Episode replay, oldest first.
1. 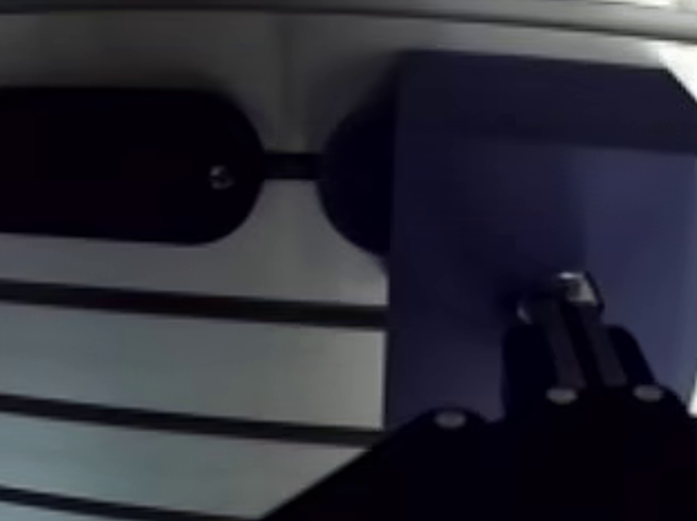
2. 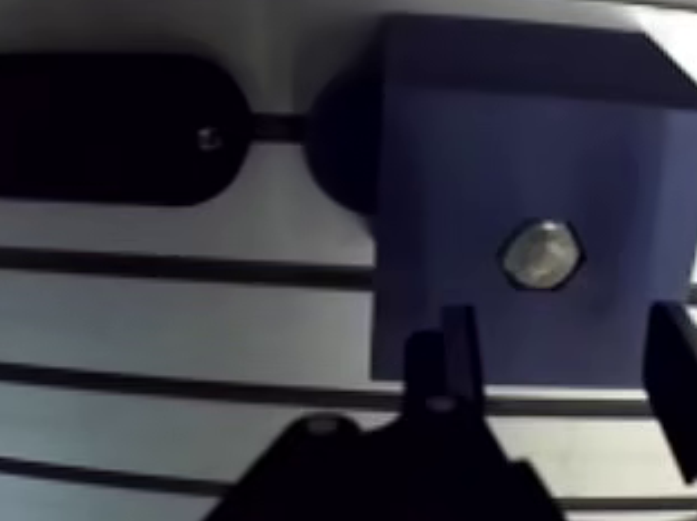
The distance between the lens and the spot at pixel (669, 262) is 18.8 centimeters.
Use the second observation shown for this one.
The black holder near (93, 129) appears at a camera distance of 24.3 centimeters.
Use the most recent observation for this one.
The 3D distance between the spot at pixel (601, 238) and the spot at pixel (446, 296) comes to 3.7 centimeters.
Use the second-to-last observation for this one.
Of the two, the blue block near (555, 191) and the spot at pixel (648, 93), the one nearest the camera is the blue block near (555, 191).
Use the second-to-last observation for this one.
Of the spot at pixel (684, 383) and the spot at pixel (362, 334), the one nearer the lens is the spot at pixel (684, 383).
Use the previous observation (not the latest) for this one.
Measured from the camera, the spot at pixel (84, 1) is 23.5 centimeters away.
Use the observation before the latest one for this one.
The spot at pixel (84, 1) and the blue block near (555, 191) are 14.9 centimeters apart.
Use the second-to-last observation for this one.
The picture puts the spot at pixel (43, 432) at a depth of 30.9 centimeters.
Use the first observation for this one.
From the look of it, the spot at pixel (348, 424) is 29.3 centimeters from the camera.
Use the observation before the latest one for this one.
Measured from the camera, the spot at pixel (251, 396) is 29.1 centimeters away.
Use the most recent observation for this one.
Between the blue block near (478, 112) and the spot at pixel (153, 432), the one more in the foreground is the blue block near (478, 112).
